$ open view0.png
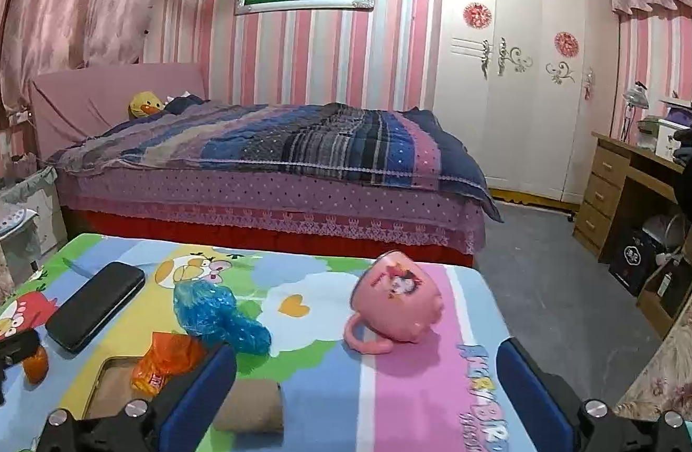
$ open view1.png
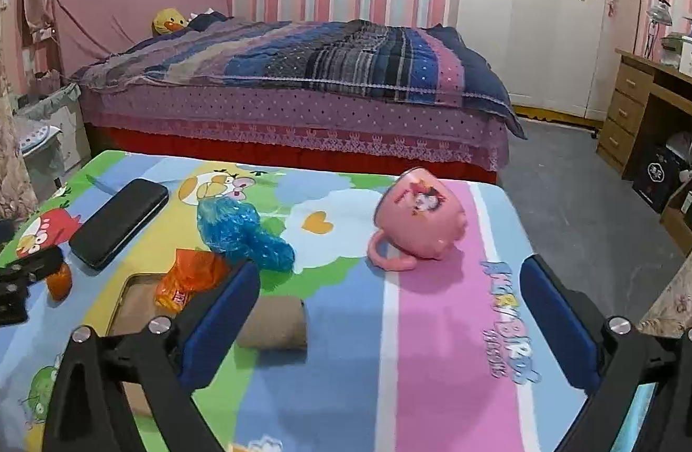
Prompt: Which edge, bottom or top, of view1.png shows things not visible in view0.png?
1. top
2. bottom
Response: 2

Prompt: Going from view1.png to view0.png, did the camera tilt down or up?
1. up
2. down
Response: 1

